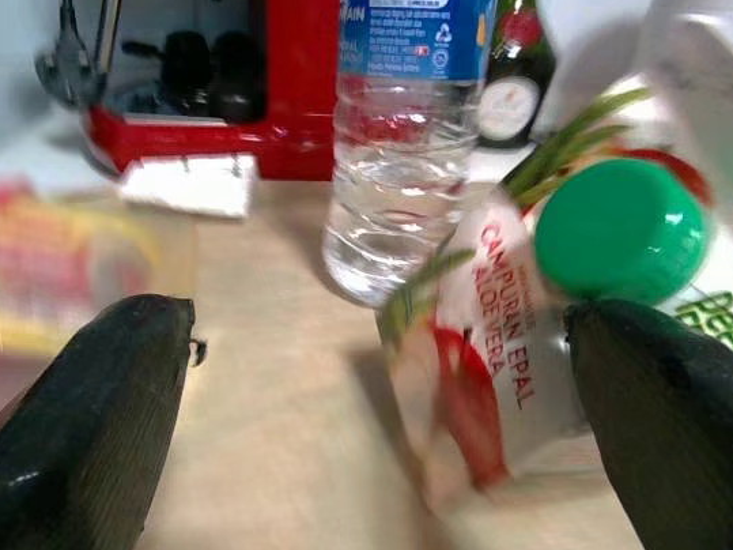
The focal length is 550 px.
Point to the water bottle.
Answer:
(400, 117)

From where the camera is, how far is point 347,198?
240mm

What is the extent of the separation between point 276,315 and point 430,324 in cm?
11.2

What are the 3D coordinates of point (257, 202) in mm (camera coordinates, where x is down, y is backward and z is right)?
(-48, -358, -72)

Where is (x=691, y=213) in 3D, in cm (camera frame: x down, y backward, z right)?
(-1.1, -9.9, 5.7)

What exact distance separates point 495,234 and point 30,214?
0.151 m

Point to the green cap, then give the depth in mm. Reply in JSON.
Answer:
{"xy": [622, 232], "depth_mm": 104}

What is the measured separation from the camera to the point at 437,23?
0.195 meters

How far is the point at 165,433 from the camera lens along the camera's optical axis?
8.7 cm

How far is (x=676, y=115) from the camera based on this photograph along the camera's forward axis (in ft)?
0.397

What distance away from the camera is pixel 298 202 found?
0.365 m

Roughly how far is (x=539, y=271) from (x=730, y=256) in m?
0.035

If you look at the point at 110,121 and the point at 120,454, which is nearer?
the point at 120,454

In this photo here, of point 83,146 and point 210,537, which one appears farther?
point 83,146

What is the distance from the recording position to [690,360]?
73 millimetres

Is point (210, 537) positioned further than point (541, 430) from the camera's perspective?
Yes

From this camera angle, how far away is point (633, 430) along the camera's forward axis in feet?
0.270

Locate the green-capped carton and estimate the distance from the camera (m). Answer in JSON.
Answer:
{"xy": [517, 309], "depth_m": 0.125}

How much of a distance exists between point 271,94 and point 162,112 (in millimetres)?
97

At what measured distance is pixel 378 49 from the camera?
7.96 inches
